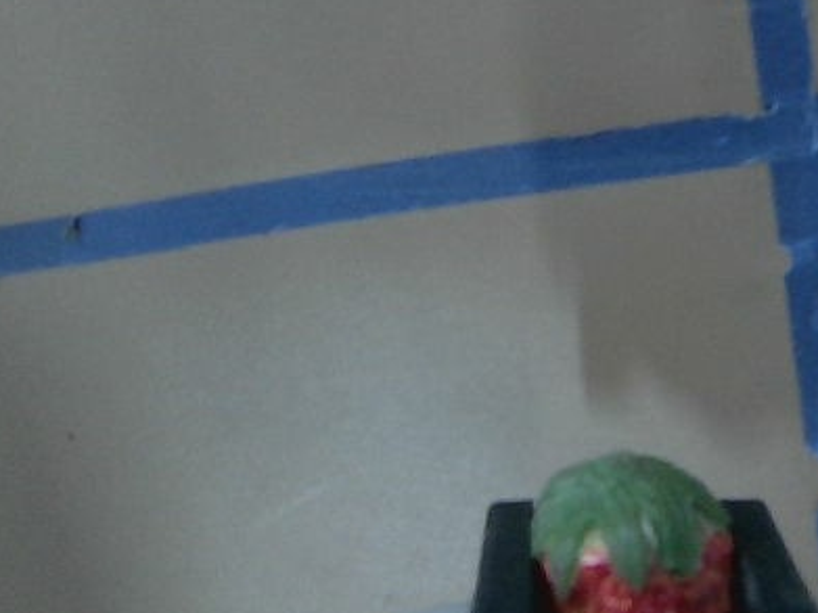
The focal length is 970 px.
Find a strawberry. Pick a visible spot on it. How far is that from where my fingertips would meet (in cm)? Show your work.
Where the fingertips would meet: at (626, 562), depth ≈ 16.0 cm
Strawberry: at (630, 542), depth ≈ 12.9 cm
Forward = object depth − fingertip depth = 12.9 − 16.0 = -3.1 cm
Right of the fingertips ≈ -0.2 cm
Down from the fingertips ≈ -1.4 cm
Straight-line distance = √(forward² + right² + down²) = √((-3.1)² + (-0.2)² + (-1.4)²) = 3.4 cm
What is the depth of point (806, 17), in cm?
16.9
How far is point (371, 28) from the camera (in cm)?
17.6
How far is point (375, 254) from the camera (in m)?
0.183
